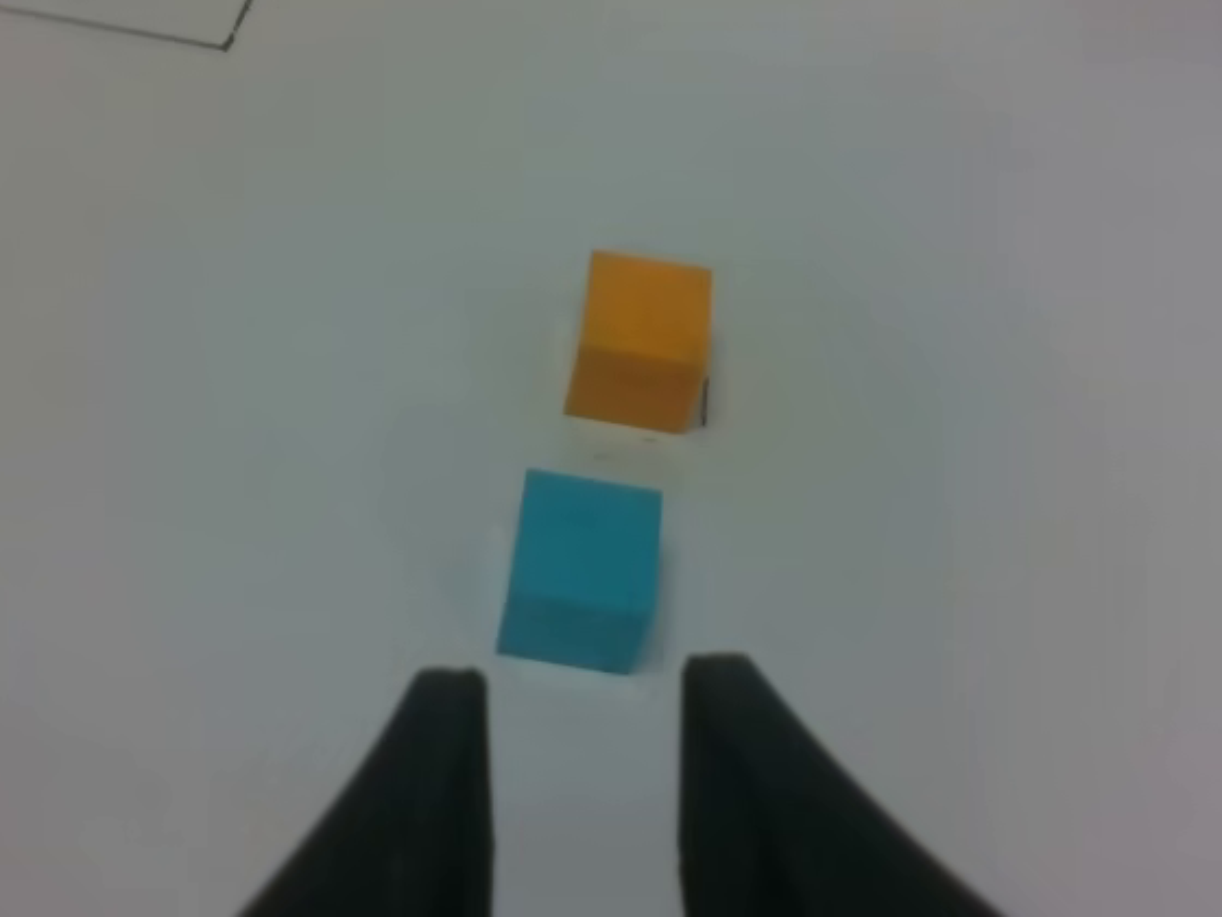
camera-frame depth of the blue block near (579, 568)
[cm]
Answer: about 36.1 cm
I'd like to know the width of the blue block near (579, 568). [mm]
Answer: about 40 mm
